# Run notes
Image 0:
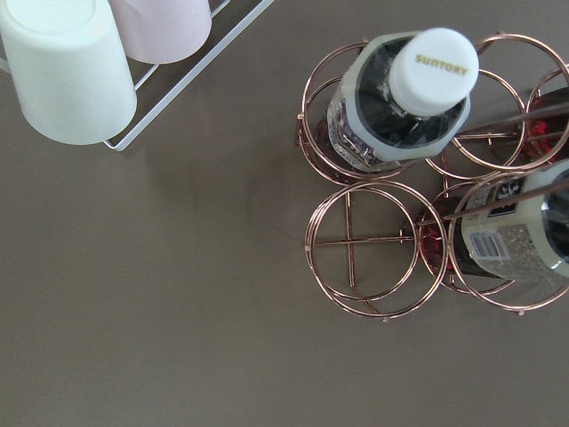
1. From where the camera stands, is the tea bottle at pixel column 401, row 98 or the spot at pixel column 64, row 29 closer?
tea bottle at pixel column 401, row 98
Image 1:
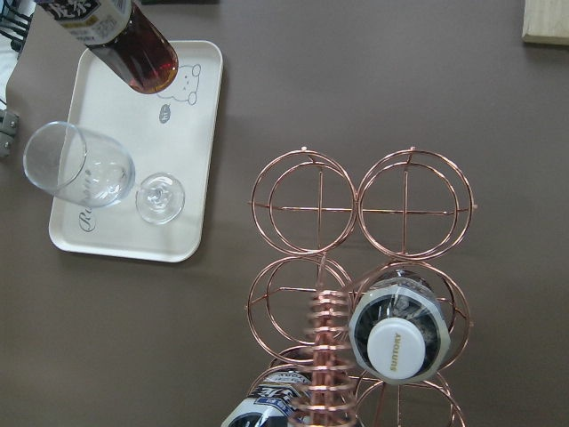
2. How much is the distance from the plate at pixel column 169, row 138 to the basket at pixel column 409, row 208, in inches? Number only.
13.1
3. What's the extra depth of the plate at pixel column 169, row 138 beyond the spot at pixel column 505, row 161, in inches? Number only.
3.5
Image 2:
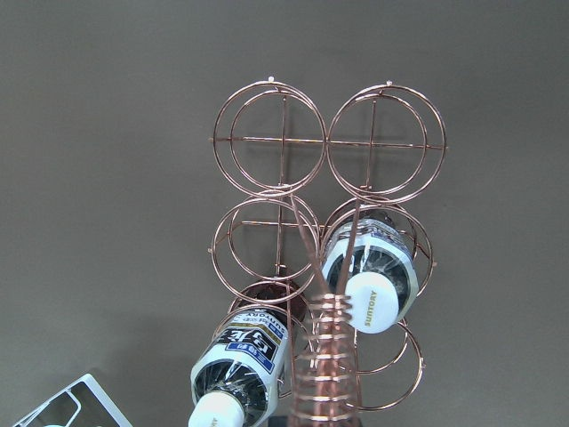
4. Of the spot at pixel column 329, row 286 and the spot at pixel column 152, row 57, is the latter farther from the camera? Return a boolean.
true
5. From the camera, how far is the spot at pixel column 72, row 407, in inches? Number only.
19.0
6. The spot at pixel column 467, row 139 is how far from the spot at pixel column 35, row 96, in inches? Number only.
17.8
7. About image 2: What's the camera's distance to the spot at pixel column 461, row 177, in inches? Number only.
16.6
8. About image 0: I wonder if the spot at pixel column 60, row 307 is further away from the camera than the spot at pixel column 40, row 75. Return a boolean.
true
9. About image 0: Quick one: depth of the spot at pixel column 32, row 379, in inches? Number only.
14.4
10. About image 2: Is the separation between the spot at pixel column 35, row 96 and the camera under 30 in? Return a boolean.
true
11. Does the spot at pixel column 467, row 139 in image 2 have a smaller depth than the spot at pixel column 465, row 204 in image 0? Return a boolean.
false
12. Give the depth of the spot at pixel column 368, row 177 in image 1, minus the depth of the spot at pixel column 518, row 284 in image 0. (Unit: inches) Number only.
5.5
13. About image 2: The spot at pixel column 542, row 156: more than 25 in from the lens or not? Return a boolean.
false
